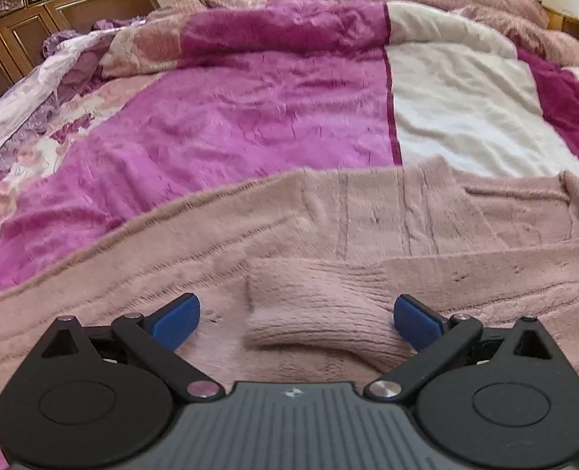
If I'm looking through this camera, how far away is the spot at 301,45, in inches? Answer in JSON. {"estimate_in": 18.2}
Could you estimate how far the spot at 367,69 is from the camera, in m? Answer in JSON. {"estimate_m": 0.438}
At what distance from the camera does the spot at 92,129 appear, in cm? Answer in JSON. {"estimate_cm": 37.3}
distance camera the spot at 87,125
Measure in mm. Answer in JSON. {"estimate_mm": 386}
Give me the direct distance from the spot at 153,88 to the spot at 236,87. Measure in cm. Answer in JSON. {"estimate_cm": 17.0}
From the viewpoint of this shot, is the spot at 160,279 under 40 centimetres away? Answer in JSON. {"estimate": true}
